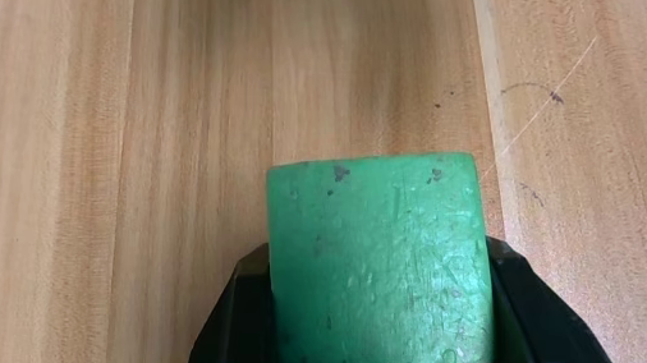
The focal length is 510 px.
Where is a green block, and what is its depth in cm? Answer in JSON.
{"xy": [381, 275], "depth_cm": 10.0}
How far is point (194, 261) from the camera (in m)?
0.184
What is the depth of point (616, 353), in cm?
16.9
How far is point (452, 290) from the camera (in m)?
0.098
